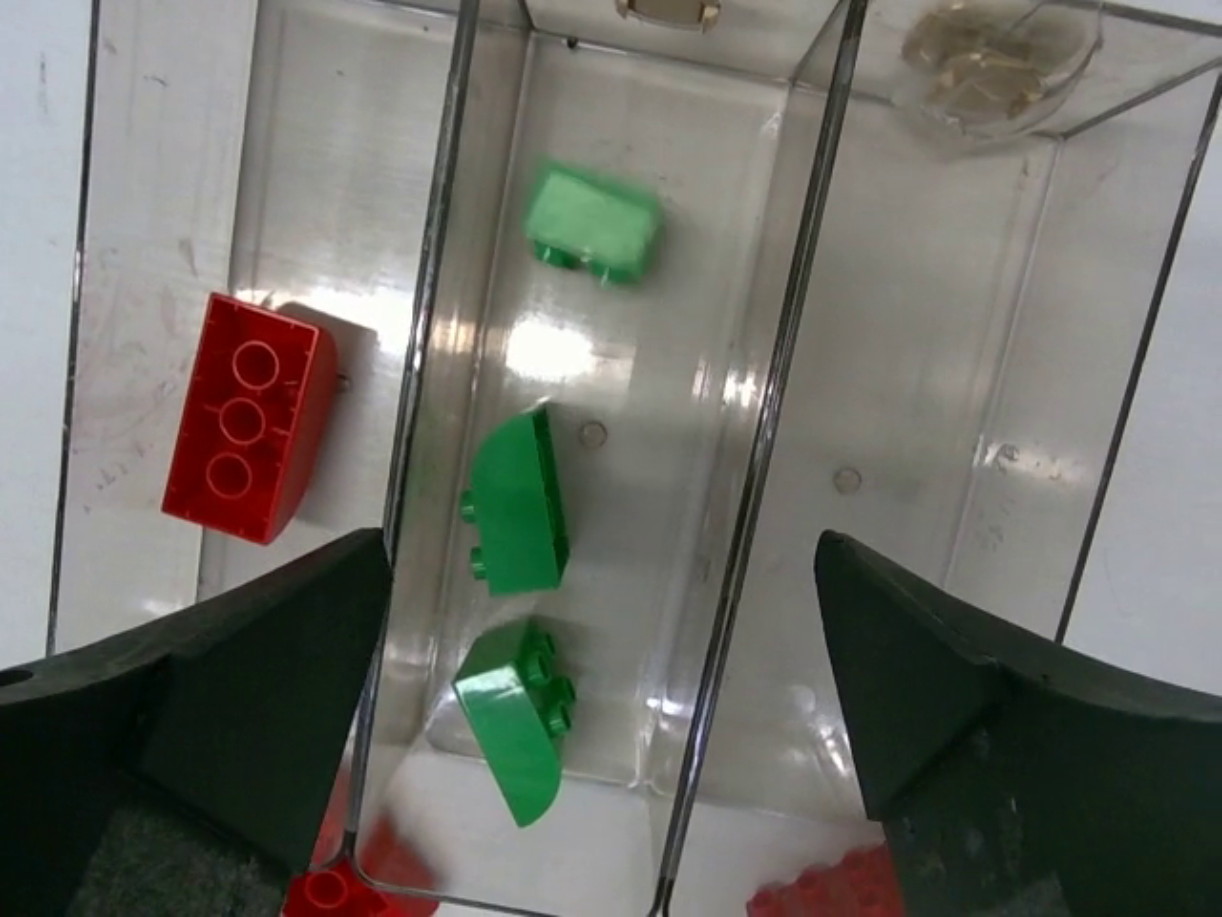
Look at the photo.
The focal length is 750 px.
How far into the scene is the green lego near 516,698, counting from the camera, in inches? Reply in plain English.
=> Seen from the camera, the green lego near 516,698 lies at a depth of 7.9in.
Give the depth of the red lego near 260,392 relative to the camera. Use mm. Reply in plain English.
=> The red lego near 260,392 is at a depth of 201mm.
